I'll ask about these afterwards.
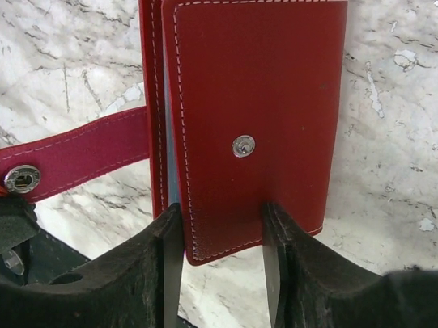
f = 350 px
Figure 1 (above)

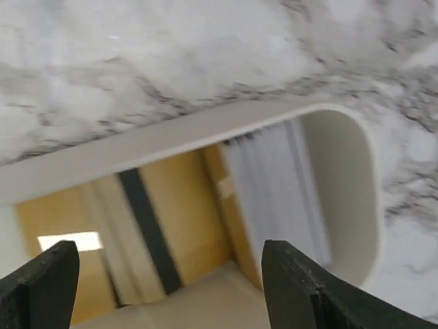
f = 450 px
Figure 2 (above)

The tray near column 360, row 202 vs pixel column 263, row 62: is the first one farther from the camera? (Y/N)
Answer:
N
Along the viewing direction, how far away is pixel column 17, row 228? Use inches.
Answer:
9.0 inches
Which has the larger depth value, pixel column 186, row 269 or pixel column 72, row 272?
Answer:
Pixel column 186, row 269
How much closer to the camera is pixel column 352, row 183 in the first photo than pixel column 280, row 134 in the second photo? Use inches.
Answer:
2.4 inches
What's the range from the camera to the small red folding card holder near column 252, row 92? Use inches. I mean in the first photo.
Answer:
4.8 inches
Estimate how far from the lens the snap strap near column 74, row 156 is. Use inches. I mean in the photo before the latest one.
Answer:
4.5 inches
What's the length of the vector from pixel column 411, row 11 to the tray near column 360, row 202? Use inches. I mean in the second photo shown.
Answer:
6.0 inches
